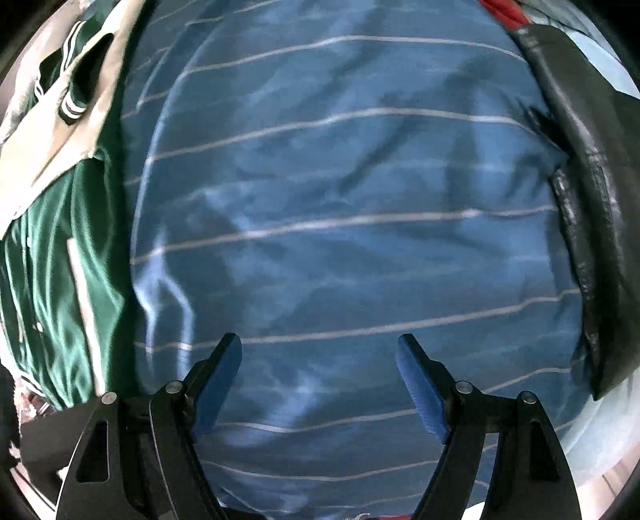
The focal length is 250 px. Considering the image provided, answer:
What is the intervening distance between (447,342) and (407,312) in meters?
0.04

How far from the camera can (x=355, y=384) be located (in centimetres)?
17.9

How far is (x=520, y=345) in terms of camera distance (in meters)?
0.16

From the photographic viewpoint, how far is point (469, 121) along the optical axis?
146mm

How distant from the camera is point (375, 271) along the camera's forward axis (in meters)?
0.17

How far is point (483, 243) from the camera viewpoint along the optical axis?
16.2cm

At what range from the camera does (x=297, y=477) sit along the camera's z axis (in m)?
0.18

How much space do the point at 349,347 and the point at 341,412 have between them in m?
0.06

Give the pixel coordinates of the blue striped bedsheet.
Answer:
[340, 200]

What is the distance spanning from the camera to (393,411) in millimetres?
178

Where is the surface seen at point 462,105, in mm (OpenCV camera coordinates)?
(114, -132, 144)

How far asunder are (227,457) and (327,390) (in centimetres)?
14.9

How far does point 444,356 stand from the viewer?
0.559 ft

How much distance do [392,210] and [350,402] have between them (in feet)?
0.51

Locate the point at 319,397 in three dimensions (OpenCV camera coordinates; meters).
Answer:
(-0.003, 0.106, 0.181)
